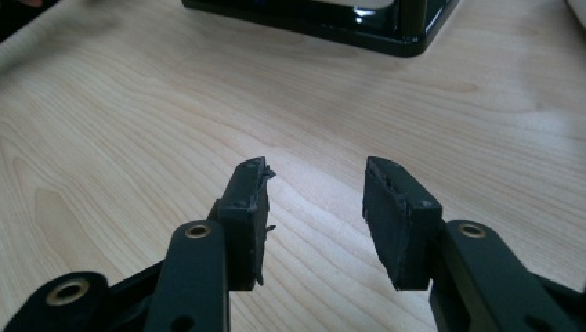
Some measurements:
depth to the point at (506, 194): 14 cm
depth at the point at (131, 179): 21 cm
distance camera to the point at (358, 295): 14 cm
